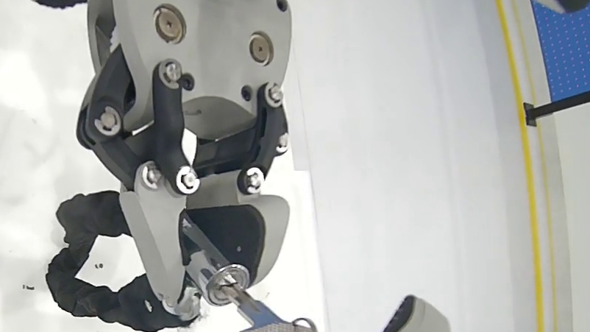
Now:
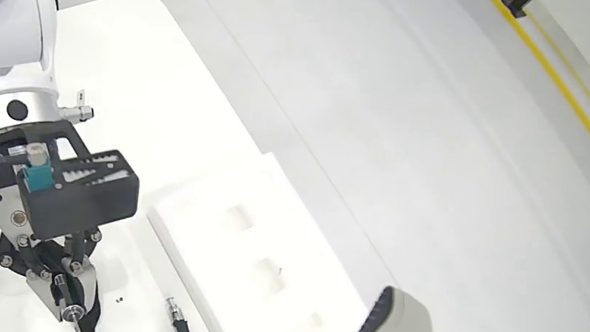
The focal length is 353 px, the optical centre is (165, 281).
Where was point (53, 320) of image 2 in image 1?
[18, 263]
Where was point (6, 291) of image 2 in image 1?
out of view
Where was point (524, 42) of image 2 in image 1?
[522, 148]
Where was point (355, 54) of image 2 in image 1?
[387, 91]
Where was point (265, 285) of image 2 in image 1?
hidden
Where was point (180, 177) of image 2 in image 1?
hidden
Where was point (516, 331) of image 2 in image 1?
out of view
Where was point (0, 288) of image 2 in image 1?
out of view
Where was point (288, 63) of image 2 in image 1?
[327, 69]
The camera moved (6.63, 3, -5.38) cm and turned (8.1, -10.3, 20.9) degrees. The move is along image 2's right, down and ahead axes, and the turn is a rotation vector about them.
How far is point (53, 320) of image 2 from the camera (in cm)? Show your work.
Same point in image 1: (18, 263)
Lens distortion: small
Corrected for the turn = (18, 263) rotated by (-8.1, 10.3, -20.9) degrees = (97, 352)
Disparity in x = 97 - 53 = 44 px
Pixels from centre = 97 - 165 = -68 px
Depth = (focal length × move right - pixels from centre × move ahead) / disparity = (353 × 6.63 - (-68) × (-5.38)) / 44 = (2340.39 - 365.84) / 44 = 1974.55 / 44 = 44.9 cm
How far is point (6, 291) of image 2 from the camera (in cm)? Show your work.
Same point in image 1: out of view, so can't triangulate
Estimated depth ≈ 44.7 cm
